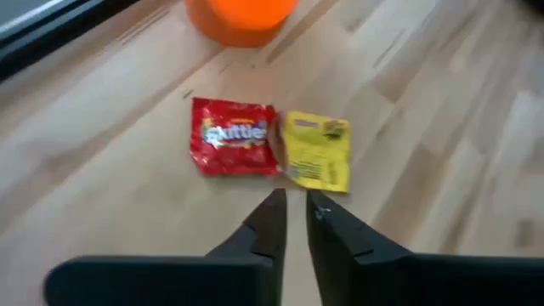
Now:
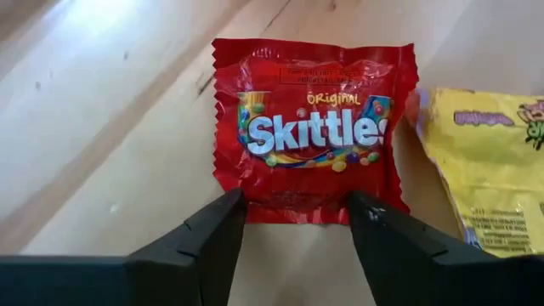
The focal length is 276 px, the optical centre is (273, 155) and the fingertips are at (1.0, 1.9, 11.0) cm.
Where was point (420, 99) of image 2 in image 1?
[283, 113]
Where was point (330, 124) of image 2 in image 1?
[242, 129]
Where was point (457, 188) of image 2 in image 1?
[294, 151]
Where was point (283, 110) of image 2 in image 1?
[221, 124]
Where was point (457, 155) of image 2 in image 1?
[295, 138]
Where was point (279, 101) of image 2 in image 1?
[220, 121]
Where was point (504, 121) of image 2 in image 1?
[316, 126]
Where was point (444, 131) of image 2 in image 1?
[290, 127]
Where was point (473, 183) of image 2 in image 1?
[301, 150]
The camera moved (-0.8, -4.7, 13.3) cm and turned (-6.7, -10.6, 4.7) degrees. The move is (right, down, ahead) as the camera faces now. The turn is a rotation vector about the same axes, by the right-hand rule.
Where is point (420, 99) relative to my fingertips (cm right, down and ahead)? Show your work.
Same point in image 1: (283, 113)
Lens distortion: small
Corrected for the turn = (283, 113) rotated by (6.7, 10.6, -4.7) degrees = (331, 75)
Disparity in x = 331 - 420 = -89 px
Pixels from centre = 331 - 273 = 58 px
Depth = (focal length · move right - pixels from centre · move ahead) / disparity = (276 · (-0.8) - 58 · 13.3) / (-89) = (-220.8 - 771.4) / (-89) = -992.2 / (-89) = 11.1 cm
Right of the camera = (x - centre x) · depth / focal length = (420 - 273) · 11.1 / 276 = 5.9 cm
Down from the camera = (y - centre y) · depth / focal length = (99 - 155) · 11.1 / 276 = -2.3 cm
Offset = (right, down, depth) - fingertips = (5.9, -2.3, 11.1) - (1.0, 1.9, 11.0) = (4.9, -4.2, 0.1) cm
Between the fingers? no
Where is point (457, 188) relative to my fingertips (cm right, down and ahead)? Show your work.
Same point in image 1: (294, 151)
Lens distortion: small
Corrected for the turn = (294, 151) rotated by (6.7, 10.6, -4.7) degrees = (345, 114)
Disparity in x = 345 - 457 = -112 px
Pixels from centre = 345 - 273 = 72 px
Depth = (focal length · move right - pixels from centre · move ahead) / disparity = (276 · (-0.8) - 72 · 13.3) / (-112) = (-220.8 - 957.6) / (-112) = -1178.4 / (-112) = 10.5 cm
Right of the camera = (x - centre x) · depth / focal length = (457 - 273) · 10.5 / 276 = 7.0 cm
Down from the camera = (y - centre y) · depth / focal length = (188 - 155) · 10.5 / 276 = 1.3 cm
Offset = (right, down, depth) - fingertips = (7.0, 1.3, 10.5) - (1.0, 1.9, 11.0) = (6.0, -0.6, -0.5) cm
Between the fingers? no
